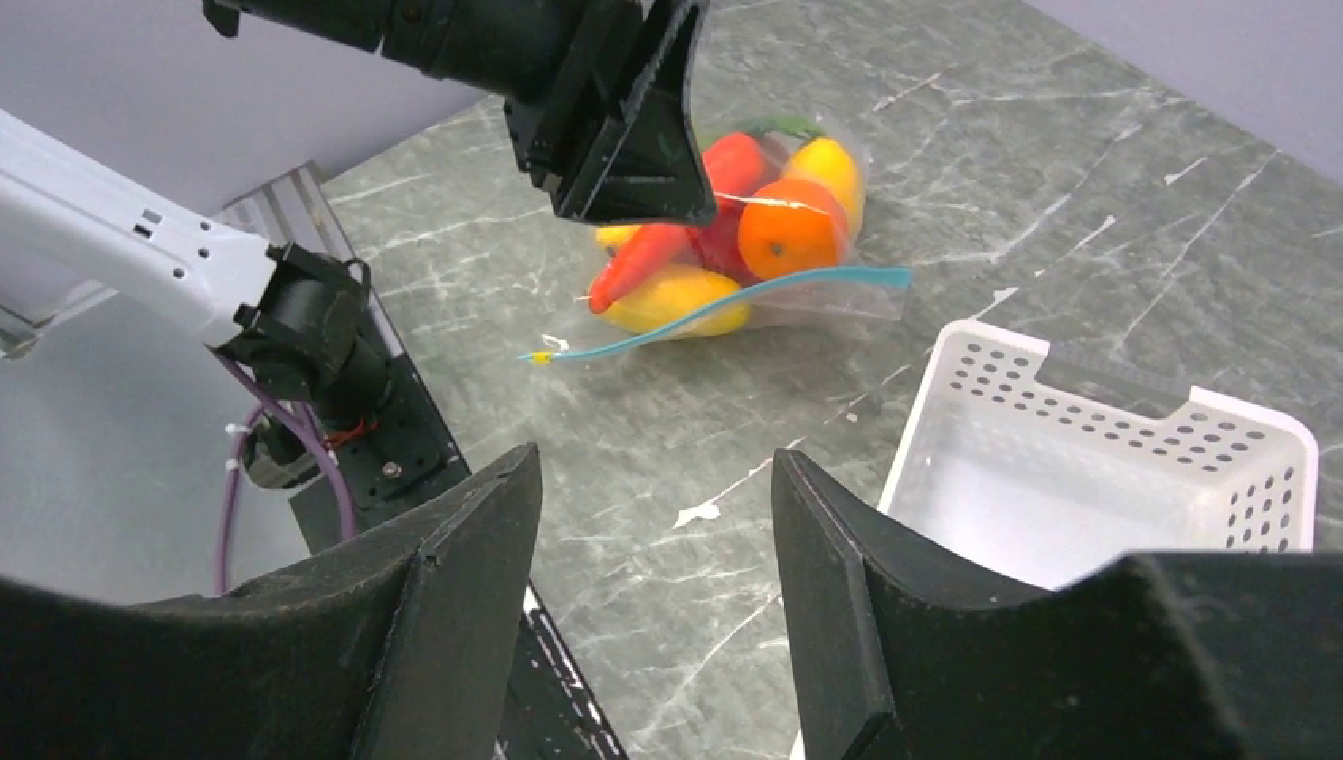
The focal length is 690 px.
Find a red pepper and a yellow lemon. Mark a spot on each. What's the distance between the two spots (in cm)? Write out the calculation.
Red pepper: pixel (734, 157), depth ≈ 49.3 cm
Yellow lemon: pixel (822, 165), depth ≈ 50.2 cm
Difference in the image plane ≈ 6.6 cm
Depth difference = 50.2 − 49.3 = 0.9 cm
Straight-line distance = √(difference in the image plane² + depth difference²) = √(6.6² + 0.9²) = 6.7 cm
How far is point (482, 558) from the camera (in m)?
0.107
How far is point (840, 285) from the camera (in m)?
0.445
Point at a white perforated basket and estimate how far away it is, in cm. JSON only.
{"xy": [1074, 463], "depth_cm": 46.9}
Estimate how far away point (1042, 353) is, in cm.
42.3
